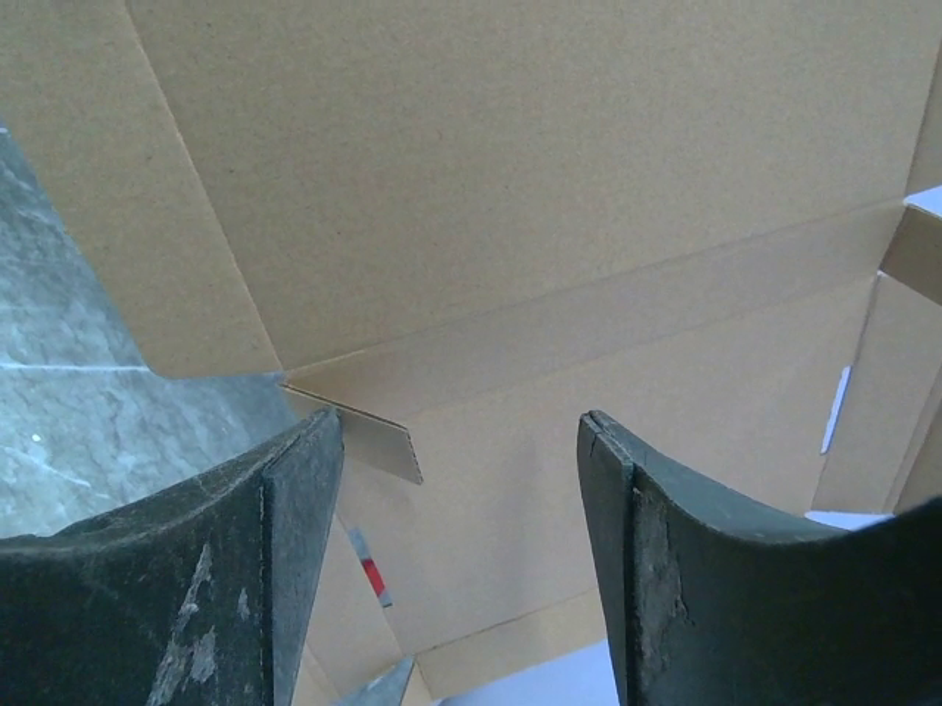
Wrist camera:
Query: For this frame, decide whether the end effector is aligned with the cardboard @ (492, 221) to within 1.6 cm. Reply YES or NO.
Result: NO
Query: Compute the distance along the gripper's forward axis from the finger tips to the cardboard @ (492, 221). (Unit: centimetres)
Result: About 3.1 cm
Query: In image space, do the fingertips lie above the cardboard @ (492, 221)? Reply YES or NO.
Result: NO
